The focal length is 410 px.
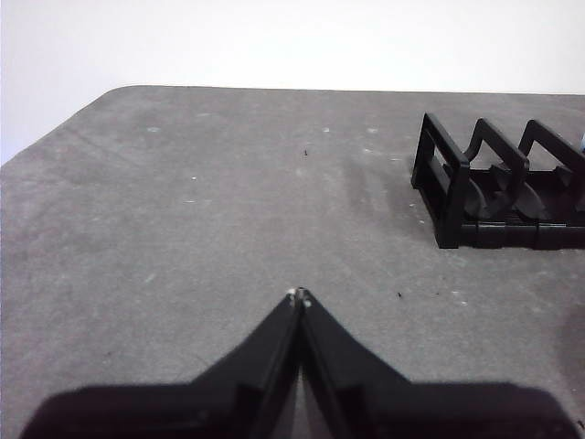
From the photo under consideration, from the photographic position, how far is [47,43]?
703mm

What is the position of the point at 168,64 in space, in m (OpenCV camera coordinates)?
(-0.228, -0.271, 0.727)

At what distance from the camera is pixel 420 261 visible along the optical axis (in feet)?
1.109

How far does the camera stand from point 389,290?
30.8 centimetres

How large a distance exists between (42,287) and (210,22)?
546 millimetres

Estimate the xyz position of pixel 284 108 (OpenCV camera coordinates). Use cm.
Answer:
(-2.3, -17.6, 65.5)

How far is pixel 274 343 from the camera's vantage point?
9.3 centimetres

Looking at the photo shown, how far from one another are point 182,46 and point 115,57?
118 mm

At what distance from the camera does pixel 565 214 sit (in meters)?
0.352

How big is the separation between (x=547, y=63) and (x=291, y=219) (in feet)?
2.006

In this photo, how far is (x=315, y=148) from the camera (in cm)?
52.4

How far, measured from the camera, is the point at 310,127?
1.924 feet

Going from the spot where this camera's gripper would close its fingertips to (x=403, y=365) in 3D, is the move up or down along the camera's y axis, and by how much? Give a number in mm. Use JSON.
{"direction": "down", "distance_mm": 61}

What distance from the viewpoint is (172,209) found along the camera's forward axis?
39.4cm

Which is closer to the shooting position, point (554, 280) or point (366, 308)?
point (366, 308)

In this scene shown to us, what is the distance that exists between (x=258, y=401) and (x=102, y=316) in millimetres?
248

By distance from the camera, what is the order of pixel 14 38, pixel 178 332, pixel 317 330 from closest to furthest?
1. pixel 317 330
2. pixel 178 332
3. pixel 14 38

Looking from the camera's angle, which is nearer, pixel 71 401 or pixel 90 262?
pixel 71 401

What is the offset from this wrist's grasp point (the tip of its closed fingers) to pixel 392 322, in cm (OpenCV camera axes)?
(6.3, 4.3, 14.9)

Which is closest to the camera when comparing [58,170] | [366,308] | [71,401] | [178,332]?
[71,401]

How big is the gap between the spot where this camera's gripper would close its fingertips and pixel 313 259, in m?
0.205

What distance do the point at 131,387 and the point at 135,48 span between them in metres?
0.771

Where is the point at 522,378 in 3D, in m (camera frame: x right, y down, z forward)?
(0.132, 0.094, 0.247)

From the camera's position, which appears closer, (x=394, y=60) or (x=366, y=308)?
(x=366, y=308)

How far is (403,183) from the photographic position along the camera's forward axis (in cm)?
45.1

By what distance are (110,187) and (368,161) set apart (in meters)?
0.288

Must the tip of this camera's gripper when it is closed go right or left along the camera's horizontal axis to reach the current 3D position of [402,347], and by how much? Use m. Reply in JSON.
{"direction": "right", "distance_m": 0.065}
